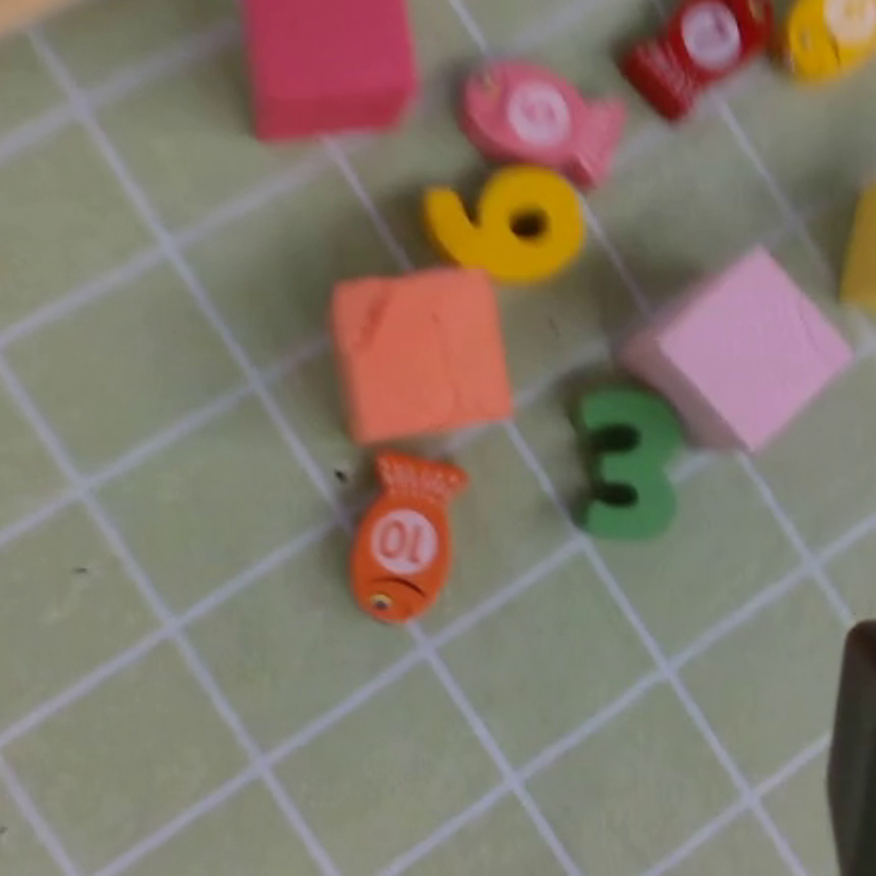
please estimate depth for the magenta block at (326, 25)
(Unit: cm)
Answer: 30.3
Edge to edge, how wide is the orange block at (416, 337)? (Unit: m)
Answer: 0.039
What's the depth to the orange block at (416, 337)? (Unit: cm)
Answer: 29.3
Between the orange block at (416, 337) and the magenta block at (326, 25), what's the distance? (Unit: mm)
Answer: 80
